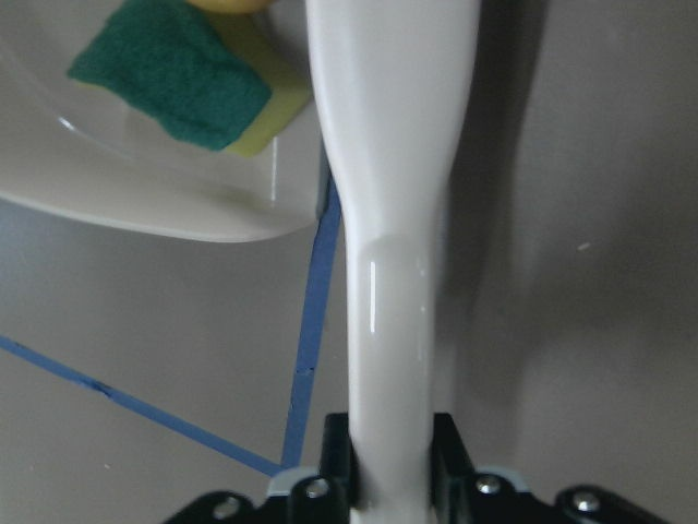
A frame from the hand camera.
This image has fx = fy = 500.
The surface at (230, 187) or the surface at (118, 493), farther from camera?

The surface at (118, 493).

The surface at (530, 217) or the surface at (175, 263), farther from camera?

The surface at (175, 263).

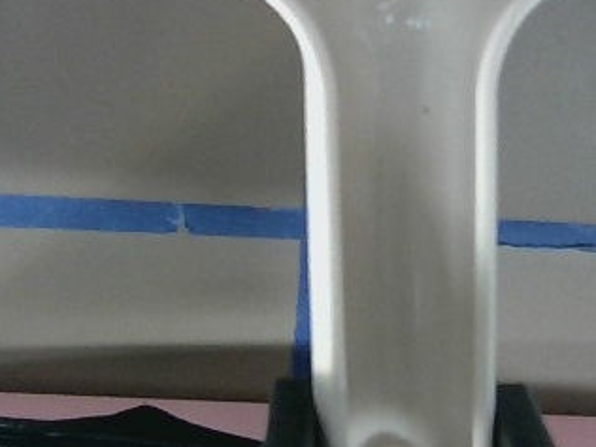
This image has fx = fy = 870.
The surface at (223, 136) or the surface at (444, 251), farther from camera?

The surface at (223, 136).

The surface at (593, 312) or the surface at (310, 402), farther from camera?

The surface at (593, 312).

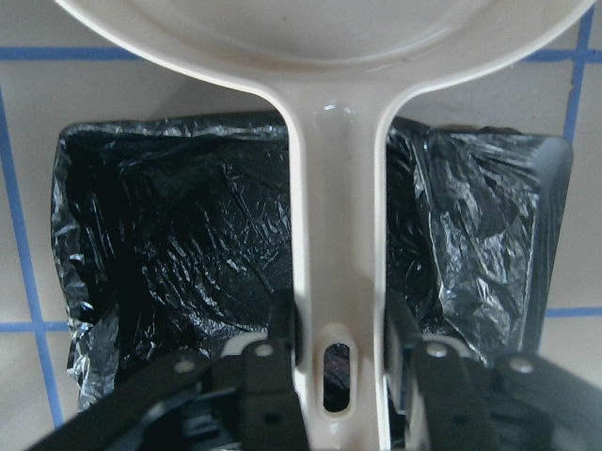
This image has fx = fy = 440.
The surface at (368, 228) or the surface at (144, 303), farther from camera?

The surface at (144, 303).

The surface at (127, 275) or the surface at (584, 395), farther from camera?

The surface at (127, 275).

